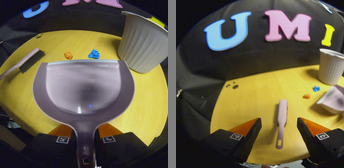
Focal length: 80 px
Of the surface at <273, 65> and the yellow desktop located at <258, 98>, which lies nearer to the camera? Answer in JSON.
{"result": "yellow desktop located at <258, 98>"}
Depth estimate for the white bin located at <331, 66>, please. In centimeters, please. Answer in JSON.
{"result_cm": 24.1}
The surface at <300, 66> is how far from the white bin located at <331, 66>, in centimeters? Answer in JSON.
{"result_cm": 29.4}
Less than 25 cm from the camera: is that where the surface at <300, 66> is? Answer in JSON.
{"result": false}
